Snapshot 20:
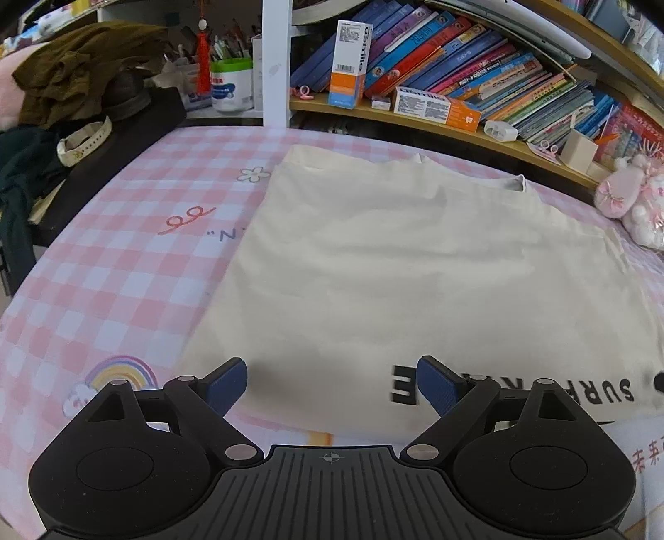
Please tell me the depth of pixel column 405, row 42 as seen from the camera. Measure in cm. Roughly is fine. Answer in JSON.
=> {"estimate_cm": 38}
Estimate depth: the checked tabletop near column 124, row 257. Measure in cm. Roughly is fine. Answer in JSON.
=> {"estimate_cm": 24}
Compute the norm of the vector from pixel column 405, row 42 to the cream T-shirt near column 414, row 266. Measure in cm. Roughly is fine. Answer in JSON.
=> {"estimate_cm": 41}
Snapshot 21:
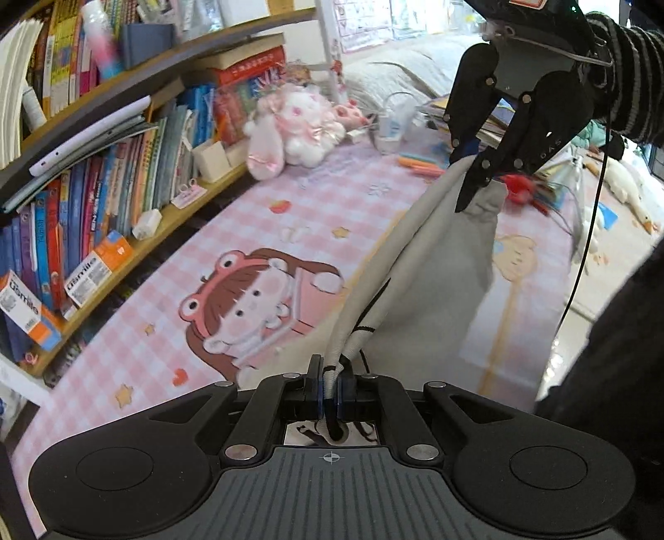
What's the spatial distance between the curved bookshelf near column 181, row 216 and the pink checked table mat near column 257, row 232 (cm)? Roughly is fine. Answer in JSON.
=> {"estimate_cm": 16}
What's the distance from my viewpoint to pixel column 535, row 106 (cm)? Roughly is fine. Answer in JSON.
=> {"estimate_cm": 16}
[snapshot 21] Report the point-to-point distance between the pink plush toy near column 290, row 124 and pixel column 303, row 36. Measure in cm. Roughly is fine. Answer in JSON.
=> {"estimate_cm": 30}
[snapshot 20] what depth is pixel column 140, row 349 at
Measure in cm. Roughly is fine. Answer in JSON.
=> {"estimate_cm": 19}
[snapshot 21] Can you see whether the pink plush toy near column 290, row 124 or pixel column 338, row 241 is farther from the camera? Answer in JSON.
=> {"estimate": "pink plush toy near column 290, row 124"}
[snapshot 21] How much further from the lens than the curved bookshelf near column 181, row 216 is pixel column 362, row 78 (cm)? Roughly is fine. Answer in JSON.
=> {"estimate_cm": 37}
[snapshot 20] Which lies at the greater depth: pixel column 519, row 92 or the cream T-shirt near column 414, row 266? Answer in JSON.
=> {"estimate": "pixel column 519, row 92"}
